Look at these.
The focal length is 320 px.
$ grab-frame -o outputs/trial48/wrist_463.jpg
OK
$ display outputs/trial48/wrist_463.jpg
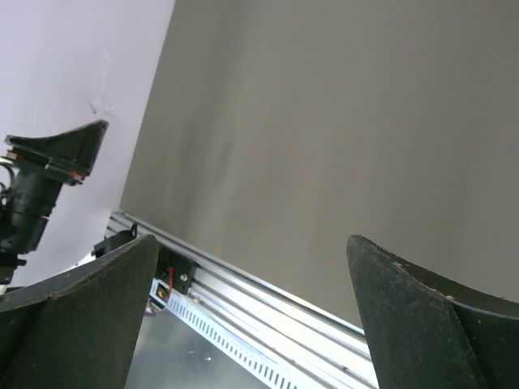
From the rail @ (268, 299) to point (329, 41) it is 17.2 inches.
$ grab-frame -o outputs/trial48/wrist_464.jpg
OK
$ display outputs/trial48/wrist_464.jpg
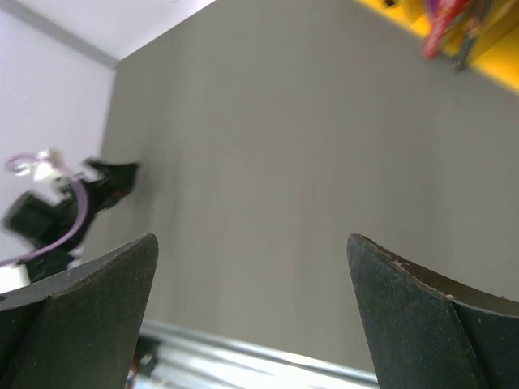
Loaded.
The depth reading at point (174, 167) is 26.3 inches.
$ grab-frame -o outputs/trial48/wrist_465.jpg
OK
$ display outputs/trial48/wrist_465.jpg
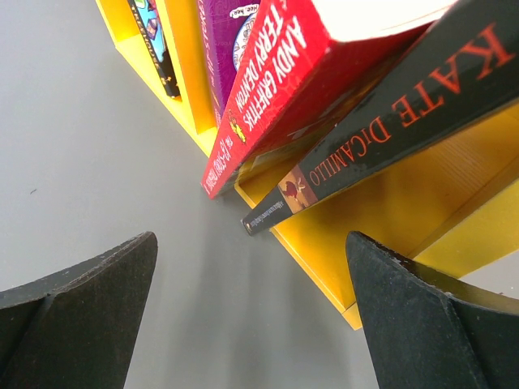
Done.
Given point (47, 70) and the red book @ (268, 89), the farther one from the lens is point (47, 70).
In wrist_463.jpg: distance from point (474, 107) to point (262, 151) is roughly 12.7 inches
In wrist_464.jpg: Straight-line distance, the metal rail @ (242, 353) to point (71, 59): 35.9 inches.
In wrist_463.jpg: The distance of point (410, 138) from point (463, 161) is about 2.8 inches.
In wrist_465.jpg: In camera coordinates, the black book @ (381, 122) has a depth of 2.9 inches.
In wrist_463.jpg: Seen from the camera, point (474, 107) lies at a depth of 14.7 inches.
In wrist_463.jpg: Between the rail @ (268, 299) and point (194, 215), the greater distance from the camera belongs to point (194, 215).
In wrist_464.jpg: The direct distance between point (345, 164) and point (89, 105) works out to 32.4 inches.
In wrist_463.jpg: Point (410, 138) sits 16.3 inches from the camera.
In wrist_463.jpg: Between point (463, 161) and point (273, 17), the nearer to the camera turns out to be point (463, 161).
